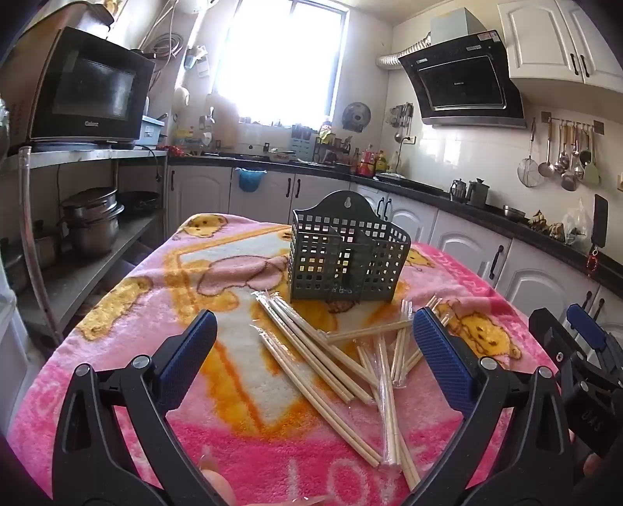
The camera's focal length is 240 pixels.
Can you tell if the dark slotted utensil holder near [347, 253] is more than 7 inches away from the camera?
yes

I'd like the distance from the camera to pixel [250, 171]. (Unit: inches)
50.9 inches

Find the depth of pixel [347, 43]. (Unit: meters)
1.737 meters

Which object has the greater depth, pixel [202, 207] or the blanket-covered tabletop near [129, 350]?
pixel [202, 207]

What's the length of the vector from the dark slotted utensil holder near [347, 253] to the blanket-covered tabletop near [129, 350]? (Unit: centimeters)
31.5 centimeters

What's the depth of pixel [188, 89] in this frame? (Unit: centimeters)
146.0 centimeters

